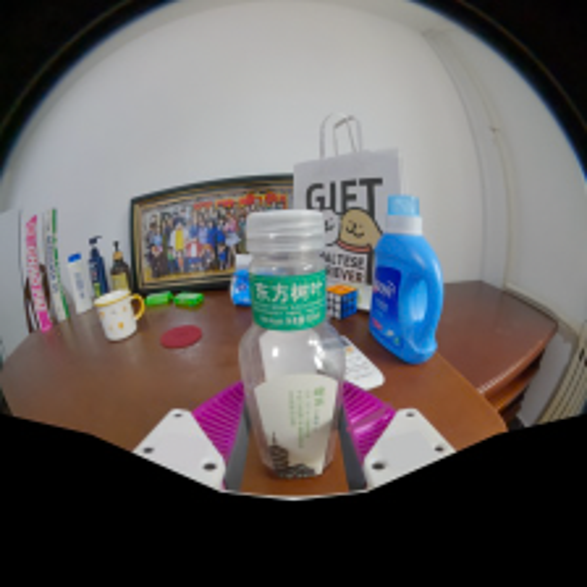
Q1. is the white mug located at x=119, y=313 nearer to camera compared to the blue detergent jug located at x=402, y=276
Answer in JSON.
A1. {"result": false}

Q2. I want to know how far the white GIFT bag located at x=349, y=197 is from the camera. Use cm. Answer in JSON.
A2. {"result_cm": 44.0}

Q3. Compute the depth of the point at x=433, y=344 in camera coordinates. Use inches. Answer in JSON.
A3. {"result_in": 11.1}

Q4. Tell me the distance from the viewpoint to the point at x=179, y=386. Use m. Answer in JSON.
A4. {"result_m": 0.268}

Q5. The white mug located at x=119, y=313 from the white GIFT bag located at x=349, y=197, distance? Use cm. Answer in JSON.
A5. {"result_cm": 53.7}

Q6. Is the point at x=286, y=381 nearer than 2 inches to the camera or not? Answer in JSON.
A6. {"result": false}

